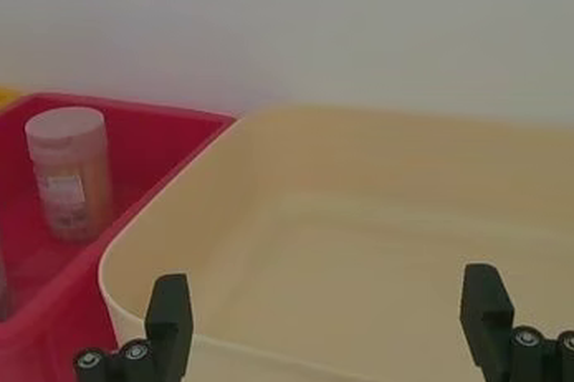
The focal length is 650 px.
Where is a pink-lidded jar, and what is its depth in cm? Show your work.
Location: (63, 136)
Edge pixels: (62, 107), (79, 240)
Size in the image = √((79 − 62)² + (240 − 107)²) = 134 px
Actual size ≈ 9.0 cm
Distance from the camera = focal length × actual size ÷ size in the image = 650 × 9.0 ÷ 134 = 43.7 cm
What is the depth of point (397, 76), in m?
0.452
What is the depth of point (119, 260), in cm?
30.8
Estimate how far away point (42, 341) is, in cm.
27.9
